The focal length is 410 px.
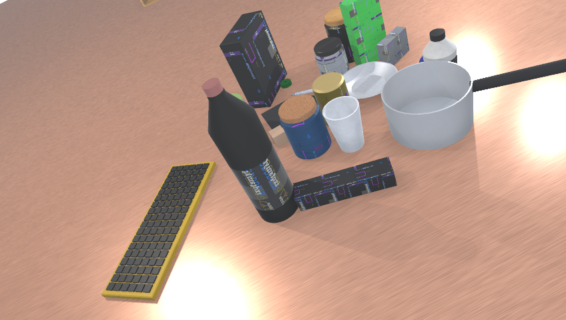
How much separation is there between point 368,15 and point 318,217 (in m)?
0.538

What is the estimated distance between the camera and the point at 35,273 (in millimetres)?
958

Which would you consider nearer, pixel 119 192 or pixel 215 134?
pixel 215 134

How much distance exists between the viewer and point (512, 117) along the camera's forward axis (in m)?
0.786

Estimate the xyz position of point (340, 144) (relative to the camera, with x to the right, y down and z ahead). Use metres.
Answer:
(0.122, -0.033, 0.867)

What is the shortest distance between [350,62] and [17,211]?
1.051 metres

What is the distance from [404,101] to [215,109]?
1.505ft

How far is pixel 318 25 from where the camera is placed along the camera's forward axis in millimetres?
1352

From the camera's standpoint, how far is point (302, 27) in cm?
138.8

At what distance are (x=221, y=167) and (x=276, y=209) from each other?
0.878 feet

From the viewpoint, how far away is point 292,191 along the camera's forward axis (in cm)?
79.2

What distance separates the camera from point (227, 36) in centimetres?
102.7

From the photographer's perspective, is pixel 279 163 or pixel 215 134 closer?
pixel 215 134

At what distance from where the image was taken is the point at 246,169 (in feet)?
2.317

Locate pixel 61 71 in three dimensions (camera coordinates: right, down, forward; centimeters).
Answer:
(-108.0, -43.4, 197.8)

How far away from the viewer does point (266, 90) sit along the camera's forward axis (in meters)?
1.089

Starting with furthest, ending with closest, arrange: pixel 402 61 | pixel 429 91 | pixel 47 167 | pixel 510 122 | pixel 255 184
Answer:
pixel 47 167, pixel 402 61, pixel 429 91, pixel 510 122, pixel 255 184
